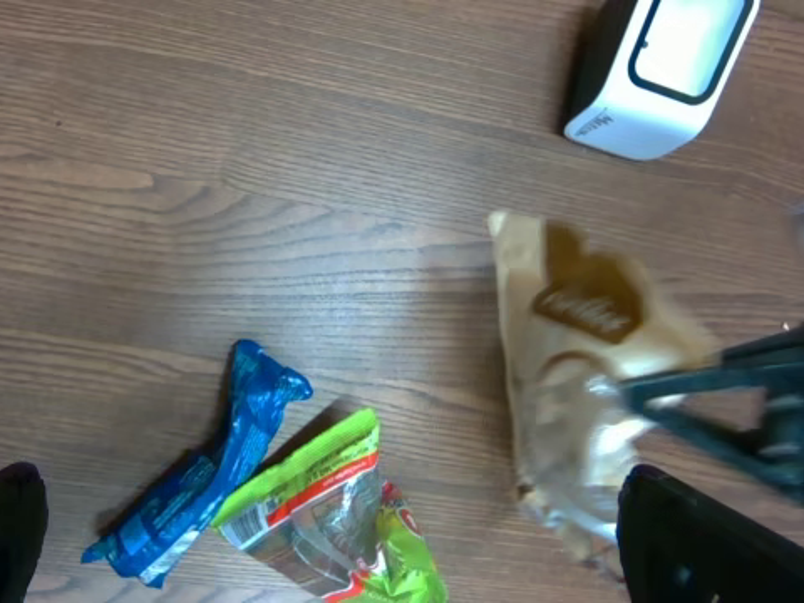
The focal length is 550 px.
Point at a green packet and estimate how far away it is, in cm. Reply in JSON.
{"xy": [315, 518], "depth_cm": 34.6}
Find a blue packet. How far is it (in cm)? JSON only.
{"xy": [144, 545], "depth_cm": 34.3}
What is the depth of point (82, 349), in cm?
37.6
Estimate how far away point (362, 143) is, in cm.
41.6
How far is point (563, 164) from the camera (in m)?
0.446
